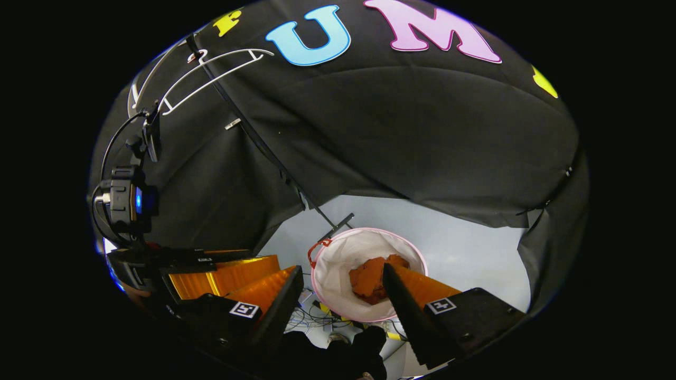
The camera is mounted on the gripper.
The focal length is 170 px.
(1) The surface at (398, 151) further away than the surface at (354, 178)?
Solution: no
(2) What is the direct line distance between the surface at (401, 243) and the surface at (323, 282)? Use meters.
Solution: 0.308 m
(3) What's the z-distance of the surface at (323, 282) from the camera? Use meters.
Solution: 0.514 m
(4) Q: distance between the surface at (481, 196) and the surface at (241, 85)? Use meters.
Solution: 1.318 m
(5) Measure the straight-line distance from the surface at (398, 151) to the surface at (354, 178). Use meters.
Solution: 0.381 m
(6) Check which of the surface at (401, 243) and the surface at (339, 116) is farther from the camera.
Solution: the surface at (339, 116)
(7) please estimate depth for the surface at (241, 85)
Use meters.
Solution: 0.537 m
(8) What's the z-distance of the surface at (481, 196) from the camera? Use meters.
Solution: 0.608 m
